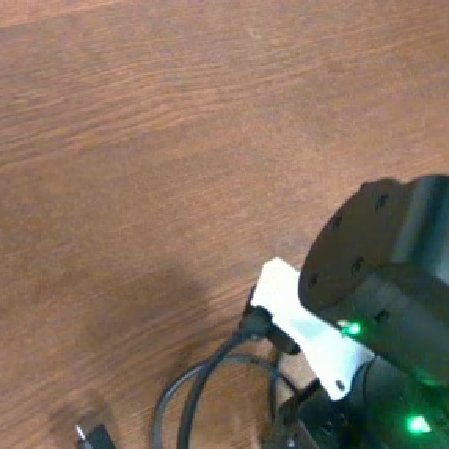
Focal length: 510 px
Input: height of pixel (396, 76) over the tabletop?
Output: 0 mm
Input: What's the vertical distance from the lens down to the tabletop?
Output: 343 mm
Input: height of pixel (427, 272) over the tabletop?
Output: 224 mm
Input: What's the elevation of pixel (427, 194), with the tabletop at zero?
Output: 222 mm
